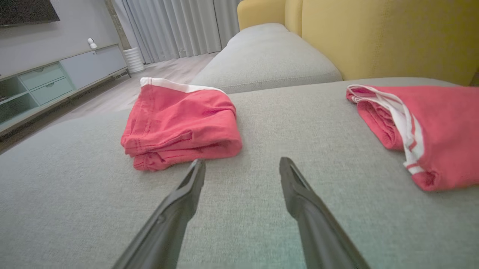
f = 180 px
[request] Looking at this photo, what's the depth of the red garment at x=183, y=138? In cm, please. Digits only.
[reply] 21.1
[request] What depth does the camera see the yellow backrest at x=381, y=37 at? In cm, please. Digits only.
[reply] 45.7
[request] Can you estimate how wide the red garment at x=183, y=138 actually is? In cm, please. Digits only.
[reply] 15.1
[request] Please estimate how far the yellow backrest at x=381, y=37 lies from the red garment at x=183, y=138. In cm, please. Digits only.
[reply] 56.6
